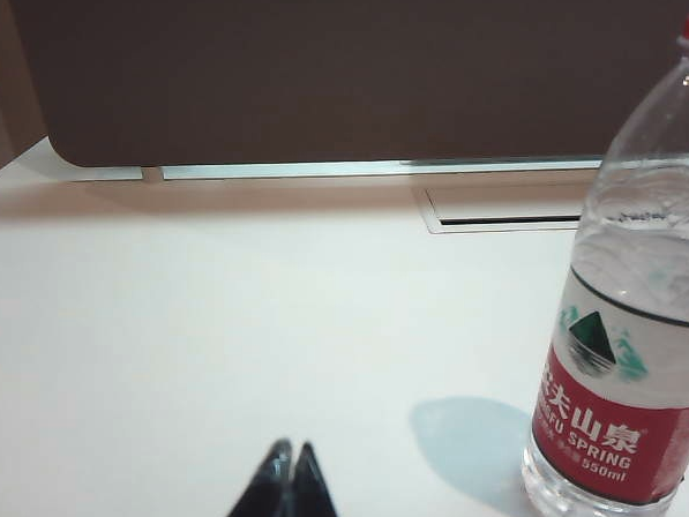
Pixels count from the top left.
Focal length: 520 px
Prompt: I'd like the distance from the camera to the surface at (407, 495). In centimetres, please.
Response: 25.7 cm.

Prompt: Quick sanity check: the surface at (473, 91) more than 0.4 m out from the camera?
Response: Yes.

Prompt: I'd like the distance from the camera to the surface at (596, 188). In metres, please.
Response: 0.188 m.

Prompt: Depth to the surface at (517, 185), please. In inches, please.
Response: 22.9 in.

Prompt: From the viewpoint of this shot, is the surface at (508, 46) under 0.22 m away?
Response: No.

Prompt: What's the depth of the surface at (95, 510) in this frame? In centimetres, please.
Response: 25.3 cm.

